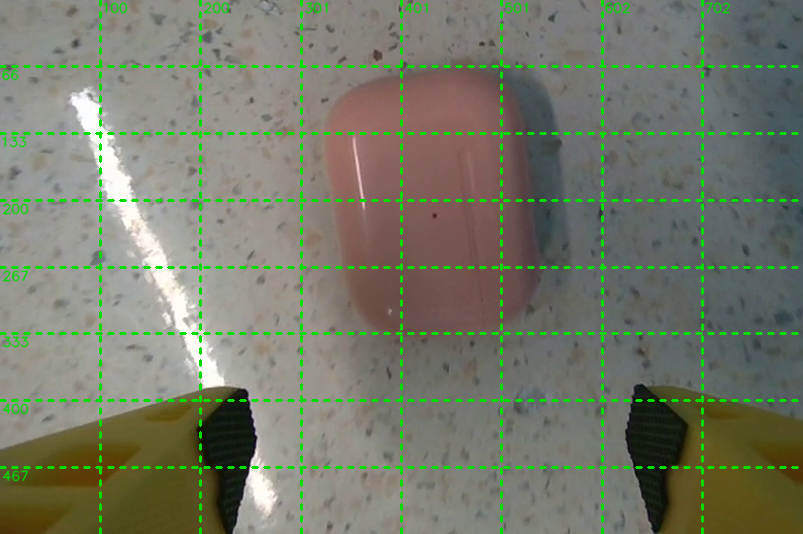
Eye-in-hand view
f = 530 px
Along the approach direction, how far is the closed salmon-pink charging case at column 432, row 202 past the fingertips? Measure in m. 0.034
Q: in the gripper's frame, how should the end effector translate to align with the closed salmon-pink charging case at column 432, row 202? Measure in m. left by 0.001 and up by 0.025
